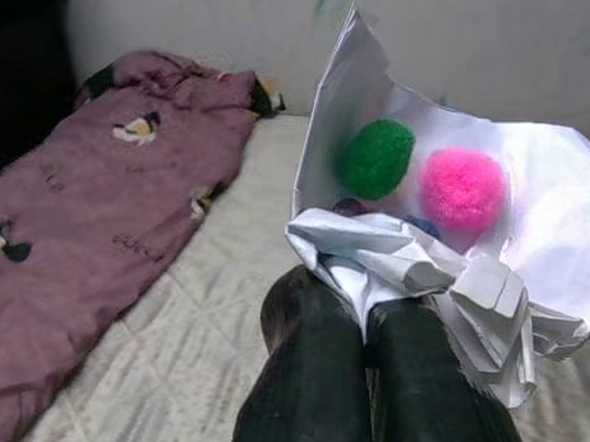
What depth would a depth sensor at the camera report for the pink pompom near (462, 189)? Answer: 12.1 cm
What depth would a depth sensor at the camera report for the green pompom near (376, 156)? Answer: 11.6 cm
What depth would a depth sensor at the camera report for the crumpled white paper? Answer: 12.3 cm
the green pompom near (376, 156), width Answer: 1.5 cm
